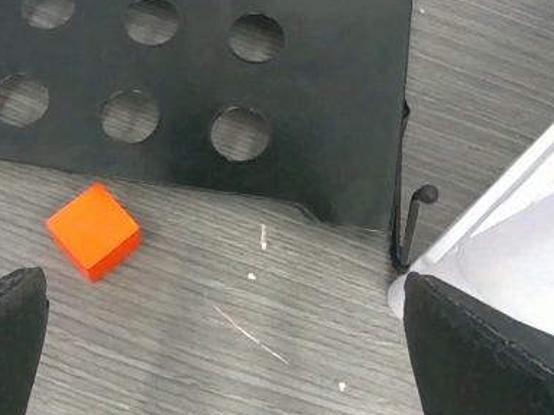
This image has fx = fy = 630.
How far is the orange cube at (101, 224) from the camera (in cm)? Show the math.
Physical size ≈ 2.6 cm
Opposite edges: (66, 255), (122, 208)
Size in pixels = √((122 - 66)² + (255 - 208)²) = 73 px
Distance = focal length × physical size / size in pixels = 630 × 2.6 / 73 = 22.4 cm
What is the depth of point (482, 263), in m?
0.184
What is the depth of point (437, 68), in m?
0.295
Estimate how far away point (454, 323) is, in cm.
11.5
